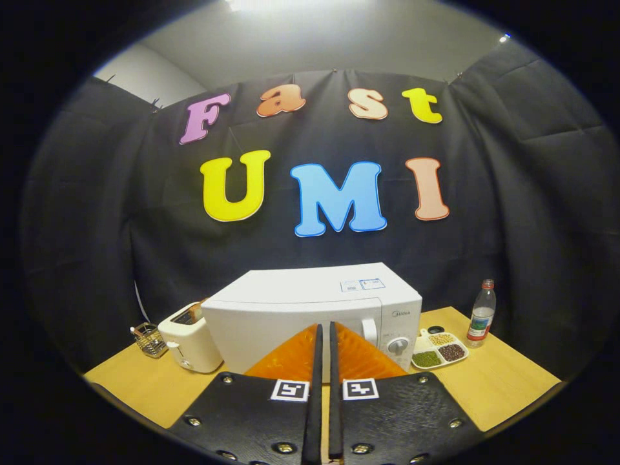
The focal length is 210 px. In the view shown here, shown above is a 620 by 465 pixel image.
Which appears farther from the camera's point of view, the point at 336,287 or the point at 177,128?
the point at 177,128

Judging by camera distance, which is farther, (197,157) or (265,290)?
(197,157)

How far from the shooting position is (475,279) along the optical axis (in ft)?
2.124

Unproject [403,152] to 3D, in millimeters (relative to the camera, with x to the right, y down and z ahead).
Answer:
(362, -368, 724)

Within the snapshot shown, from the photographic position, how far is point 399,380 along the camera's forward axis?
0.060m

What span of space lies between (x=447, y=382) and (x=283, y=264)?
2.224ft

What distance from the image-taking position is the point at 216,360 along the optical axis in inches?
15.37

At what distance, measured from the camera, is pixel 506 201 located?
0.522m

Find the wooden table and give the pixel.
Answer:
(491, 380)

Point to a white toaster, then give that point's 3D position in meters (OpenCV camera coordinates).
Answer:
(189, 342), at (-0.273, 0.269, 0.347)

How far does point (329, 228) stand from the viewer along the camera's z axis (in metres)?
0.763

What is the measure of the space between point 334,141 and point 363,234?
43.2cm

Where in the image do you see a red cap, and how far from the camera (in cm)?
(488, 285), 33.0 cm

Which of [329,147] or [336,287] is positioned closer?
[336,287]

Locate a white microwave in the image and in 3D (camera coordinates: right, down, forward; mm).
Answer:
(310, 310), at (0, 135, 301)

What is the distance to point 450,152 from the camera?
683mm

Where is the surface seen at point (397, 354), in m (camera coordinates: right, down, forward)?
(0.154, 0.255, 0.299)

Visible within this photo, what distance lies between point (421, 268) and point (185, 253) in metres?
0.944

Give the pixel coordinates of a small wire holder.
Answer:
[149,340]

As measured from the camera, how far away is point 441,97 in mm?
670

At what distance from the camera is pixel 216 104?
805mm

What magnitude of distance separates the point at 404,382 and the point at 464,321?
644mm
